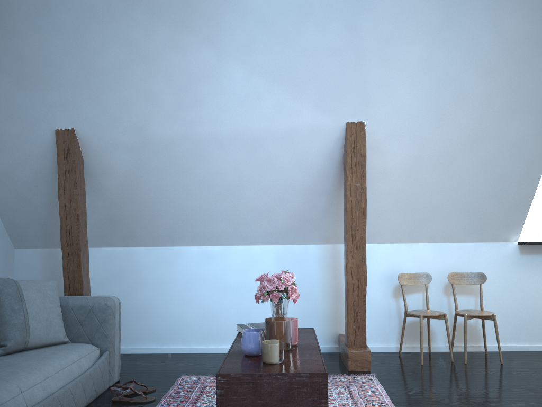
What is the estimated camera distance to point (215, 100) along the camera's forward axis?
344 cm

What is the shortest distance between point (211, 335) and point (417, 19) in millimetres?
3038

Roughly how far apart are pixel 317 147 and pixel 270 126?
406mm

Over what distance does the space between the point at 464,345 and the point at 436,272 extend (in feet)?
2.27

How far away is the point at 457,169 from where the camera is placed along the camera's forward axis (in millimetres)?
3750

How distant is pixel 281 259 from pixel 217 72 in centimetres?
177

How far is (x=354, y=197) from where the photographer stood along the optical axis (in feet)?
11.7

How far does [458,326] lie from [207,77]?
9.85 feet

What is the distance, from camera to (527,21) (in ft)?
10.1

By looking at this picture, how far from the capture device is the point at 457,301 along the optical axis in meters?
4.00

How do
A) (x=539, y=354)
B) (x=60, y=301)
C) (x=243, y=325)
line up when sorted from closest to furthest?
1. (x=243, y=325)
2. (x=60, y=301)
3. (x=539, y=354)

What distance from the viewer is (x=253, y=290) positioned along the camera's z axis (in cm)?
423

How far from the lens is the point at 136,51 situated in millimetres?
3234

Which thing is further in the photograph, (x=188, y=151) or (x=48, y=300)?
(x=188, y=151)

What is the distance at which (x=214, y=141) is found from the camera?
364cm

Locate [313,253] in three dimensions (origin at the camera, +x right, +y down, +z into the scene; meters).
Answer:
(0.38, 0.45, 4.24)

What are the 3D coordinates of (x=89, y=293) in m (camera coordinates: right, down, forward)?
(-1.48, 0.73, 3.82)

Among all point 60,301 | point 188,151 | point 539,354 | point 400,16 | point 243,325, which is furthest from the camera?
point 539,354

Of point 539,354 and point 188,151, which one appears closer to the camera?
point 188,151

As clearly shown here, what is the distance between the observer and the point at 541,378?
331 cm

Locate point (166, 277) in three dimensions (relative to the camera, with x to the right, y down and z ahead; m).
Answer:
(-0.95, 0.68, 4.27)

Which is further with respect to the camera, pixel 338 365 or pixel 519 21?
pixel 338 365

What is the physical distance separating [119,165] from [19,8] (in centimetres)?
127
